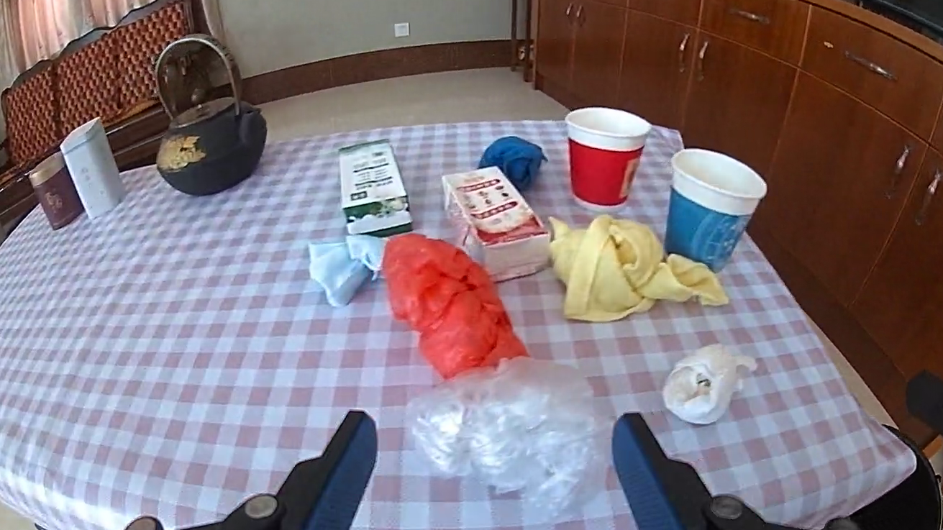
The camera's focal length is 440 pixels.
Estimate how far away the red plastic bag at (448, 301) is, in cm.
24.7
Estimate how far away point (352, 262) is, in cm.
29.5
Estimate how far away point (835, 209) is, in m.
0.760
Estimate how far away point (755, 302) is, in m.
0.293
